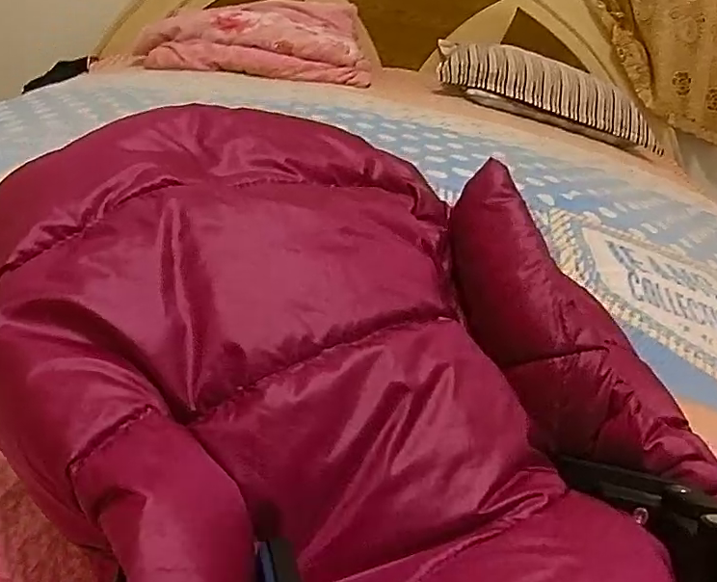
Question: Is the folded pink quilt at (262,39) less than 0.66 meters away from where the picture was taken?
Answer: no

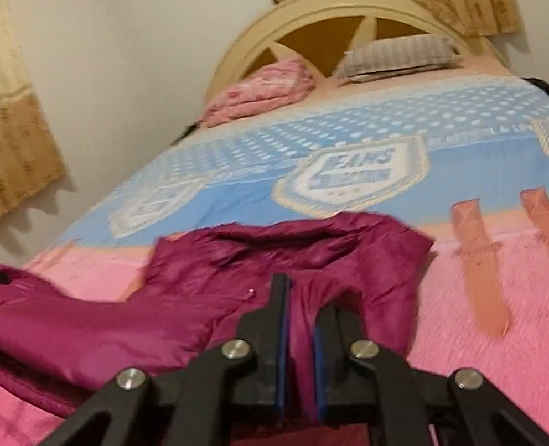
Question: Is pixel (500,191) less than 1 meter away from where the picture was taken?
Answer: yes

